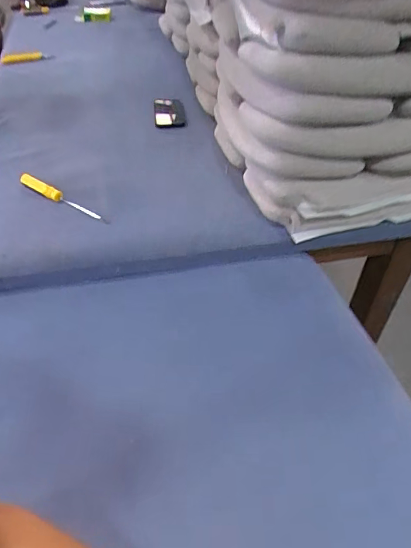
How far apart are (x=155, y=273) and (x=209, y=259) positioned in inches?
4.32

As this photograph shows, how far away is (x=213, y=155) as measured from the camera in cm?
113.0

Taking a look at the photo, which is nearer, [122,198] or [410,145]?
[410,145]

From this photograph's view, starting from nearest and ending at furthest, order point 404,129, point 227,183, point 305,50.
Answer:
point 305,50
point 404,129
point 227,183

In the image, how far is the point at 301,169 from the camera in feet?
2.589

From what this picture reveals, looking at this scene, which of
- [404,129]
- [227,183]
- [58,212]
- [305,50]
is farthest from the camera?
[227,183]

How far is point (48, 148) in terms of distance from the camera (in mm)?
1151

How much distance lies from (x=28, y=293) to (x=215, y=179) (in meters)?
0.549

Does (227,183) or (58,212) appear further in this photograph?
(227,183)

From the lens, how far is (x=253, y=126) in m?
0.827

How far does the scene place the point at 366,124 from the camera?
0.731m

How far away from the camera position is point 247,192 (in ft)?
3.193

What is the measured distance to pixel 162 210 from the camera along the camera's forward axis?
117.5cm

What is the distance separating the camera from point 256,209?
951 mm

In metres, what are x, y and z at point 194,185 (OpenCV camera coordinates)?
(-0.029, -0.234, 1.161)

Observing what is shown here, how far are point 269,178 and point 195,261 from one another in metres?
0.214

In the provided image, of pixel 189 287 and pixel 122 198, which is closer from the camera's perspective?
pixel 189 287

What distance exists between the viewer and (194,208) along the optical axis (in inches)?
45.09

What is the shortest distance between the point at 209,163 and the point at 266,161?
355 mm

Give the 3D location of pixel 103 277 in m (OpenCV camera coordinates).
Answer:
(-0.197, 0.007, 0.851)

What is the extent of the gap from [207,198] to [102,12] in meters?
1.536

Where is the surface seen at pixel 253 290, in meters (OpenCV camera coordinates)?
(0.093, 0.031, 0.846)

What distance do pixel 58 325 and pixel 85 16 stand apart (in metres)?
2.172
